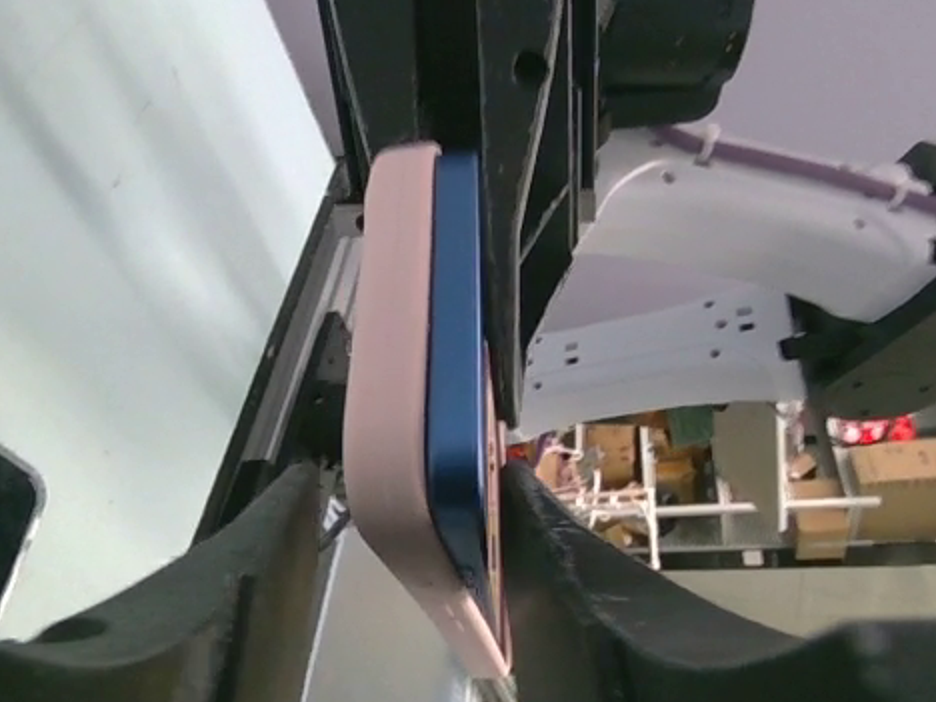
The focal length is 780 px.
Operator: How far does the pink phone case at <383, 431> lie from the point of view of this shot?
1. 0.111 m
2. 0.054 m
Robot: 1
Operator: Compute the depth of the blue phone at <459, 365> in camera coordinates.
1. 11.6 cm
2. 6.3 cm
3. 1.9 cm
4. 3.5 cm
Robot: 1
